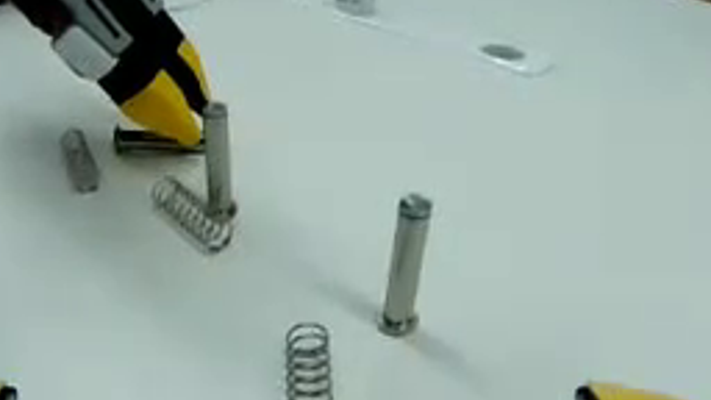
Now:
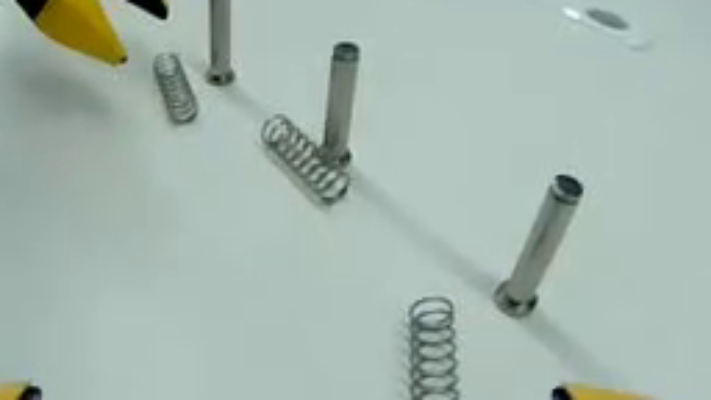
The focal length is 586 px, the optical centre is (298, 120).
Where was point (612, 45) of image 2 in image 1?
[507, 76]
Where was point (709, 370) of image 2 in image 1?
[610, 365]
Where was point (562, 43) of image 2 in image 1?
[460, 82]
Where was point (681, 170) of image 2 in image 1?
[576, 183]
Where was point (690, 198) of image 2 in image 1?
[585, 207]
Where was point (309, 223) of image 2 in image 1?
[199, 271]
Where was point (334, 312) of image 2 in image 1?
[221, 346]
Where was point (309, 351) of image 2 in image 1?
[197, 382]
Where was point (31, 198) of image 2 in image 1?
out of view
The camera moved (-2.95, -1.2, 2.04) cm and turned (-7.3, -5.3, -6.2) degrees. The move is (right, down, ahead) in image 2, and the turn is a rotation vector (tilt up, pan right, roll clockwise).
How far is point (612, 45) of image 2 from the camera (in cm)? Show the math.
Same point in image 1: (507, 76)
Lens distortion: too large to triangulate
Depth by eye ≈ 40.9 cm
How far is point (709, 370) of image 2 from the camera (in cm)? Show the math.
Same point in image 1: (610, 365)
Lens distortion: too large to triangulate
Depth by eye ≈ 17.0 cm
